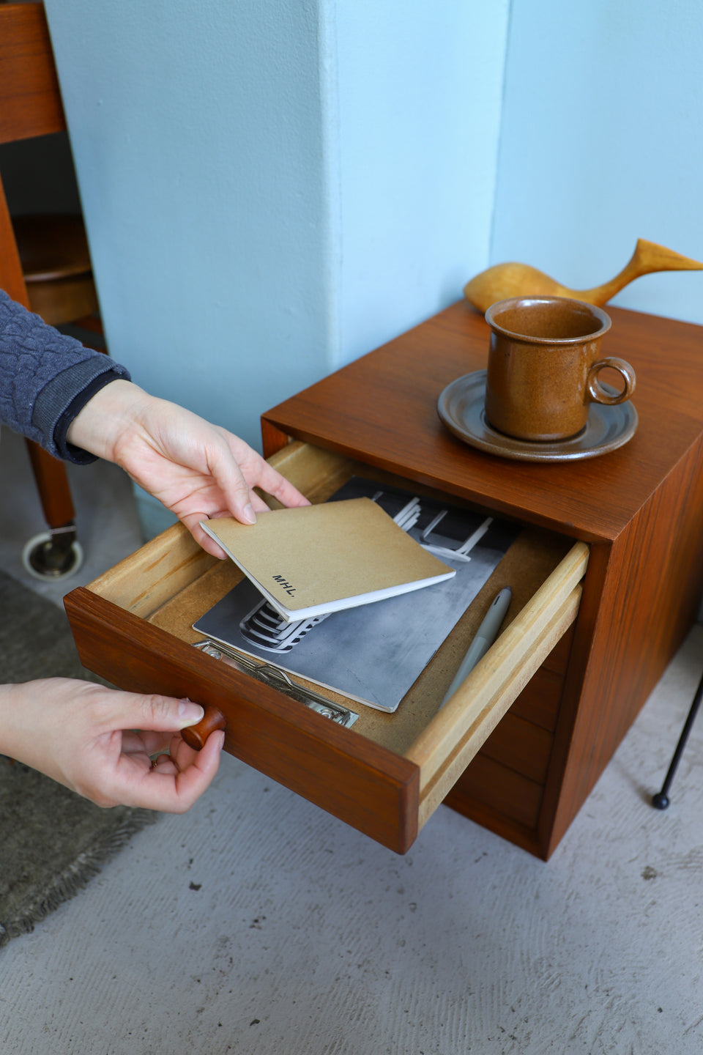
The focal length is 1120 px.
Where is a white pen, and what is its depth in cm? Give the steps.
Position in the image: (482, 638)
Endpoints: (443, 706), (510, 589)
Span in the image = sqrt((510 - 443)**2 + (706 - 589)**2) = 135 px
Actual span ~ 9.3 cm
Depth = focal length * actual span / span in the image = 1120 * 9.3 / 135 = 77.2 cm
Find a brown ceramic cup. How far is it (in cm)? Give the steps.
Position in the image: (547, 366)
Endpoints: (537, 439), (558, 297)
Span in the image = sqrt((558 - 537)**2 + (439 - 297)**2) = 144 px
Actual span ~ 10.9 cm
Depth = focal length * actual span / span in the image = 1120 * 10.9 / 144 = 84.8 cm
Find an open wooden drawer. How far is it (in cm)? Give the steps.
Position in the image: (293, 733)
Endpoints: (74, 632), (516, 691)
Span in the image = sqrt((516 - 74)**2 + (691 - 632)**2) = 446 px
Actual span ~ 28.6 cm
Depth = focal length * actual span / span in the image = 1120 * 28.6 / 446 = 71.8 cm
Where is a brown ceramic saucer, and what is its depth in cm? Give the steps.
Position in the image: (505, 446)
Endpoints: (438, 410), (627, 440)
Span in the image = sqrt((627 - 438)**2 + (440 - 410)**2) = 191 px
Actual span ~ 15.2 cm
Depth = focal length * actual span / span in the image = 1120 * 15.2 / 191 = 89.1 cm
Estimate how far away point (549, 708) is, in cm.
92.8
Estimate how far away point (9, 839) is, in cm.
106.0
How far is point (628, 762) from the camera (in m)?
1.13
